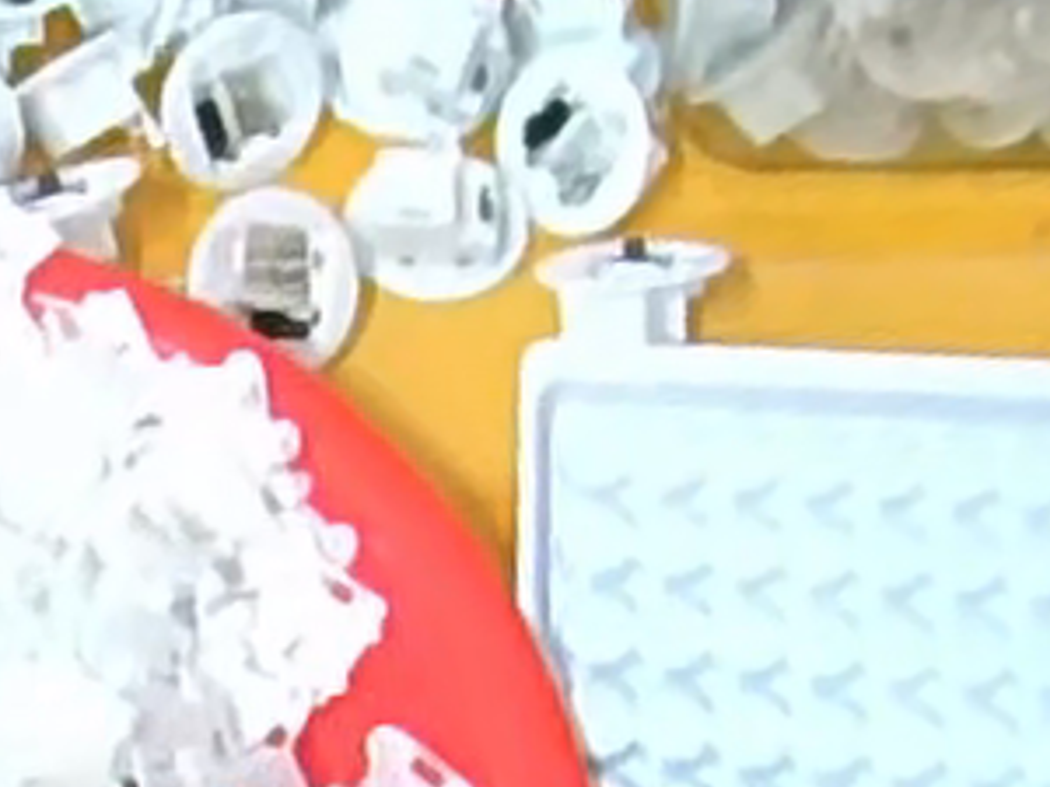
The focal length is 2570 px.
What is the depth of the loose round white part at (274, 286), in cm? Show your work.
Endpoints: (205, 221), (360, 311)
Real size ≈ 3.1 cm
Apparent size = √((360 - 205)² + (311 - 221)²) = 179 px
Distance = focal length · real size / apparent size = 2570 · 3.1 / 179 = 44.5 cm
